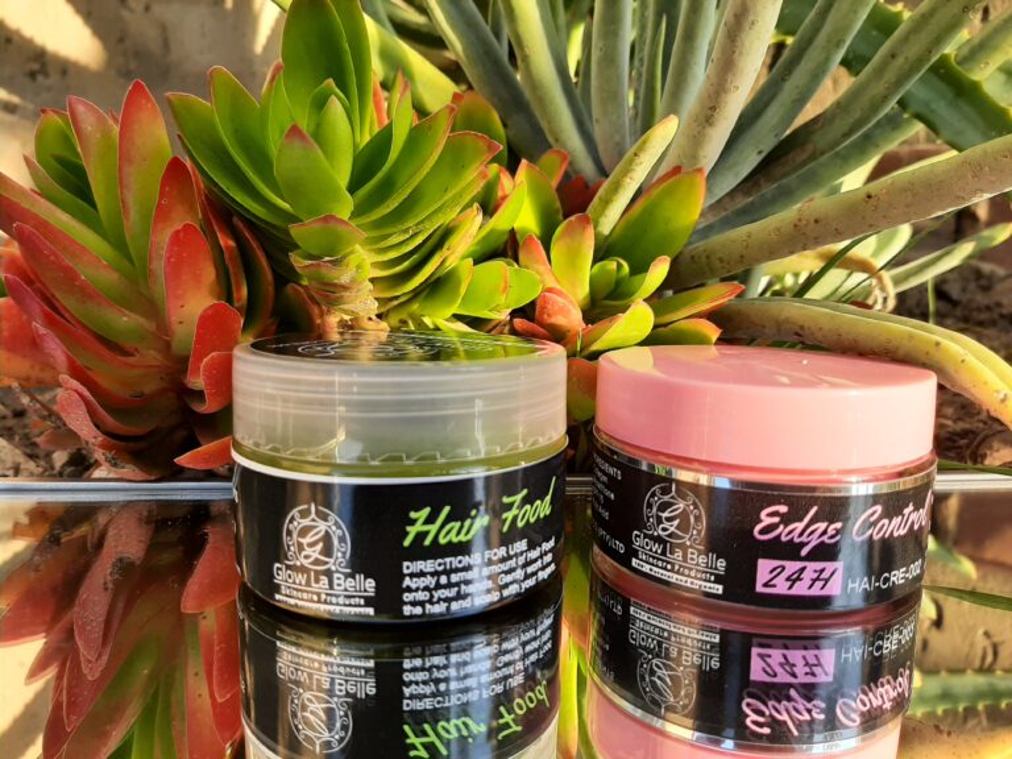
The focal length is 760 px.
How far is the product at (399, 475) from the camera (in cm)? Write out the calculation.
Opposite edges: (233, 471), (566, 471)
Physical size ~ 7.5 cm
Size in the image = 566 - 233 = 333 px
Distance = focal length * physical size / size in the image = 760 * 7.5 / 333 = 17.1 cm
